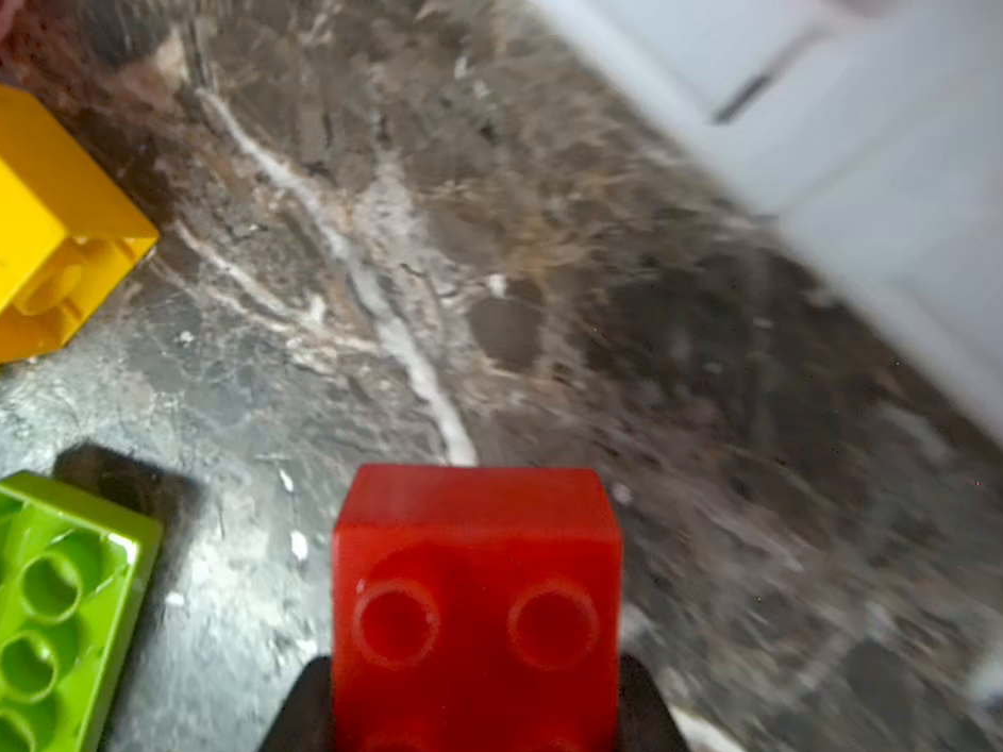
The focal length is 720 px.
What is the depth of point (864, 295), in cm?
10.7
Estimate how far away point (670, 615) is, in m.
0.144
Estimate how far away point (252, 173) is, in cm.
14.4
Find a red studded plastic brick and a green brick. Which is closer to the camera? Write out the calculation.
Red studded plastic brick: pixel (475, 558), depth: about 7.5 cm
Green brick: pixel (64, 553), depth: about 13.9 cm
Compare the depths: 7.5 < 13.9
Closer: red studded plastic brick
